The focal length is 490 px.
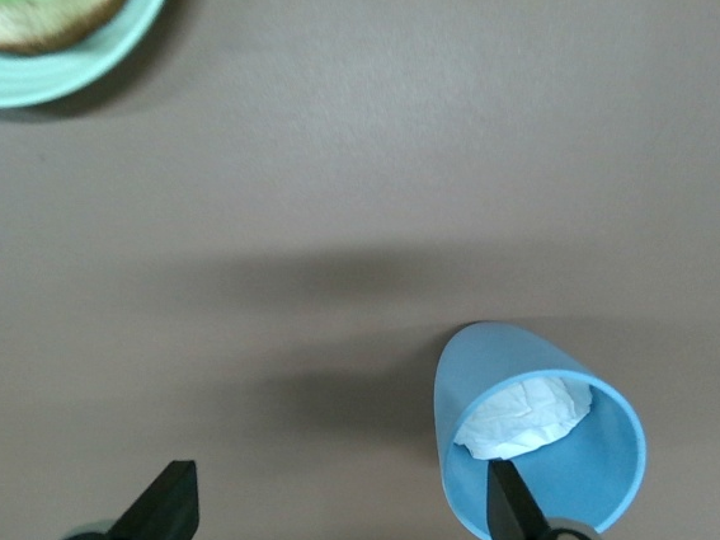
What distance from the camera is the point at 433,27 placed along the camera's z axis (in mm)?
251

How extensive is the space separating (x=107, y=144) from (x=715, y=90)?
32.1 cm

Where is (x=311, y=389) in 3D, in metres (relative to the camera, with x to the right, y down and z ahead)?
(-0.028, 0.070, 0.287)

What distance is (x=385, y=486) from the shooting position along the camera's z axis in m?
0.298

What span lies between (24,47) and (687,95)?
1.088 ft

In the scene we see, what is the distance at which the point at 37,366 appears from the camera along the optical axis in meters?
0.288

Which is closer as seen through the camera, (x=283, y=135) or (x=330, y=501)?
(x=283, y=135)

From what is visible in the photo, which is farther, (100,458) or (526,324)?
(100,458)

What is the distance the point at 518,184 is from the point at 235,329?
0.579ft

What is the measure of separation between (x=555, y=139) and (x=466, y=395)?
5.98 inches

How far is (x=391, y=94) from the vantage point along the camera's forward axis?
0.257 meters

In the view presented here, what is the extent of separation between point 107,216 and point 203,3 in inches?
4.79

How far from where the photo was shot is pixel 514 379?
176mm

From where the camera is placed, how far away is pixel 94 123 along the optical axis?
0.262 m

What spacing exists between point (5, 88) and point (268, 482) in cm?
25.3

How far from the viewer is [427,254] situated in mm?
271

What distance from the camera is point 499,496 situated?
0.424 feet

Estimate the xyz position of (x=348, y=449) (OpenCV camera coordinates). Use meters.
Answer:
(-0.007, 0.108, 0.293)

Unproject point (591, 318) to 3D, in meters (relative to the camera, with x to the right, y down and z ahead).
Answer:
(0.132, 0.028, 0.276)

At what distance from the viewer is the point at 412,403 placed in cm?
28.7
